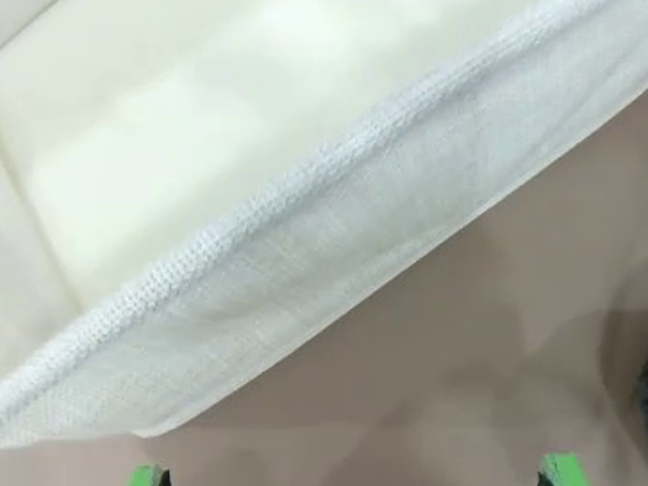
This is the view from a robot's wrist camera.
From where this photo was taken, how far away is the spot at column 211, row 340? 16.6 cm or so.
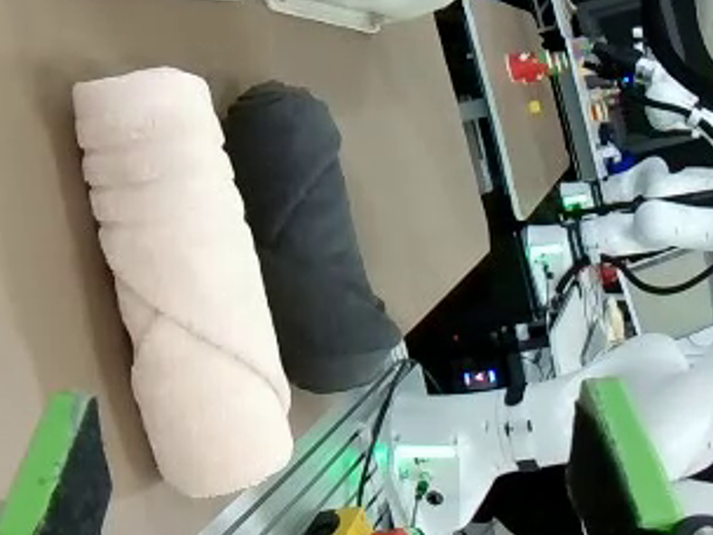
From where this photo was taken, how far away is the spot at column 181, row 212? 40.3 cm or so.
